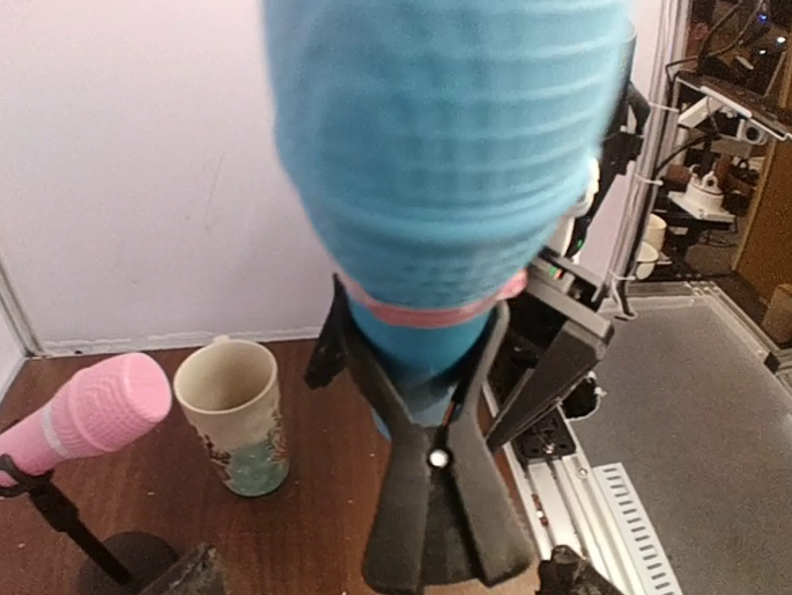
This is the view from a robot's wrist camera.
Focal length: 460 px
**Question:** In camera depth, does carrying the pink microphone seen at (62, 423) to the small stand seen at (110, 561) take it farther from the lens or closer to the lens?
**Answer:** farther

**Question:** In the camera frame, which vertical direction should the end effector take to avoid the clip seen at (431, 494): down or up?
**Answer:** down

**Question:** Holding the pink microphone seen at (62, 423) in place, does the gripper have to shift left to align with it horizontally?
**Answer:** yes

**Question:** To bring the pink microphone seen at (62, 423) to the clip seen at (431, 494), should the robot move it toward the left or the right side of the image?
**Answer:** right

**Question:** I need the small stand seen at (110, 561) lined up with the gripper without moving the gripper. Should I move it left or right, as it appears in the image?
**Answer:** right

